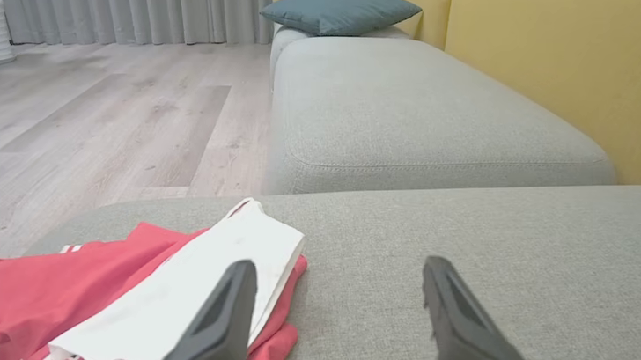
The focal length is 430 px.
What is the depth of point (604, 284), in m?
0.322
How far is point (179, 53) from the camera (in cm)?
306.1
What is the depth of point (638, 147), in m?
0.700
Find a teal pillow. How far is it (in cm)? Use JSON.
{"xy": [350, 10], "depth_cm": 159.4}
